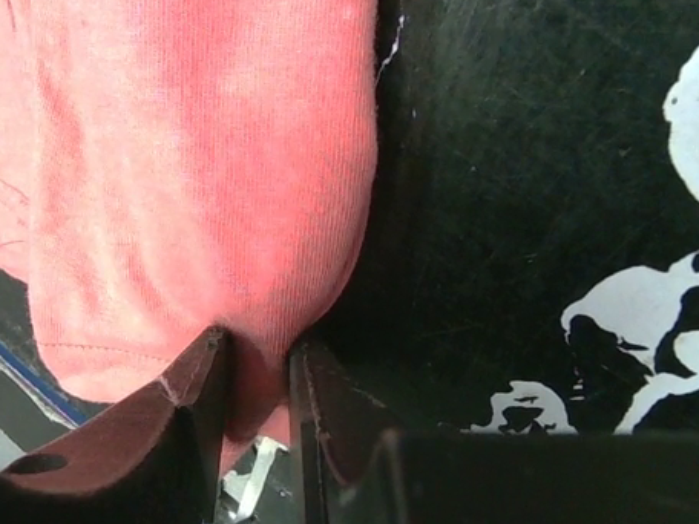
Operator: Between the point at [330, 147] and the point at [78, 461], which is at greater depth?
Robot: point at [330, 147]
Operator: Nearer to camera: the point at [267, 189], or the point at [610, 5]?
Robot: point at [610, 5]
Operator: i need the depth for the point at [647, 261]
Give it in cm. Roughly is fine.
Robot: 10
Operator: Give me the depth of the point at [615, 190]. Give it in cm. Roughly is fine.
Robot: 10
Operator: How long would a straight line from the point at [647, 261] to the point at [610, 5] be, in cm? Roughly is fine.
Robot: 4
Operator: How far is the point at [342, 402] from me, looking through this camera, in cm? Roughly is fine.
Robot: 10
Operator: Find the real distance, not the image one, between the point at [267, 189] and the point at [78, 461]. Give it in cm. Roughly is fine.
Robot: 7
